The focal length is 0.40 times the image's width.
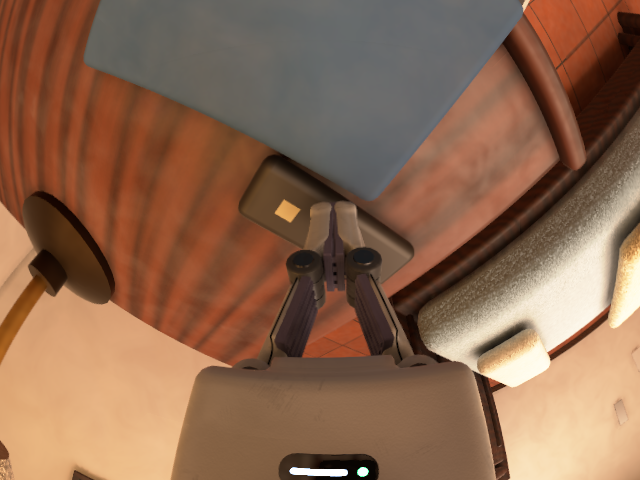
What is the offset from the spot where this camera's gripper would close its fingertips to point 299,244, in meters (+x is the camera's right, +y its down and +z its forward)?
(-0.022, 0.006, 0.041)

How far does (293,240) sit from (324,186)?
0.04 m

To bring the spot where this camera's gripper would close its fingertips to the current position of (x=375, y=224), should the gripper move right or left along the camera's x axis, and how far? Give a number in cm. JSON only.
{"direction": "right", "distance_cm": 3.0}

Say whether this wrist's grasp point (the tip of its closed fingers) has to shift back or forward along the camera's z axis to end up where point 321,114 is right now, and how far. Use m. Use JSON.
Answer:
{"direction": "back", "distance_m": 0.023}

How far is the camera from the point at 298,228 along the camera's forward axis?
16.8cm

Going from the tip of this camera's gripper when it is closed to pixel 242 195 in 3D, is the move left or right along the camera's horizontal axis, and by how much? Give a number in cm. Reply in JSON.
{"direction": "left", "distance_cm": 5.9}

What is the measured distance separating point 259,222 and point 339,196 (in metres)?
0.06

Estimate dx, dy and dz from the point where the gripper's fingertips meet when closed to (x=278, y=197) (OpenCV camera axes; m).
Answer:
(-0.033, -0.023, 0.018)

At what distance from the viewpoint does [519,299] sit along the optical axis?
604 mm

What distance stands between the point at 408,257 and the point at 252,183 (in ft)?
0.40

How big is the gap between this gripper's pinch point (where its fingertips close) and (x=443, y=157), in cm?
9.1

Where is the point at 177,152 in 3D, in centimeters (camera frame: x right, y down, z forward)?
(-10.0, -6.2, 15.3)

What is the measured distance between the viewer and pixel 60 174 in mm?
157

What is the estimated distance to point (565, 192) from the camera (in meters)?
0.58

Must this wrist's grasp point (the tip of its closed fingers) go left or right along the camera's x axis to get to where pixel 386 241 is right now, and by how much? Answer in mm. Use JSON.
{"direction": "right", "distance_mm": 38}

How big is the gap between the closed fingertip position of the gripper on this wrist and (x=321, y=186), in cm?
3.6

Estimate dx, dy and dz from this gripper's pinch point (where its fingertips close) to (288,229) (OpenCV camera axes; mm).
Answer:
(-29, -4, 33)

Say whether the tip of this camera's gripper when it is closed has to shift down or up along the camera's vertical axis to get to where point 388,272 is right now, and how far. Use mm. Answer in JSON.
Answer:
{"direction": "down", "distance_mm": 28}

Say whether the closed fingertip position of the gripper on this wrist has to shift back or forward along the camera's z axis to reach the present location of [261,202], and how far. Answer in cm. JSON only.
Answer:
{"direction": "forward", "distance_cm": 2.1}

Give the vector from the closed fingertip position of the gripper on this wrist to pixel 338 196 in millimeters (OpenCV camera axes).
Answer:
(4, -24, 24)
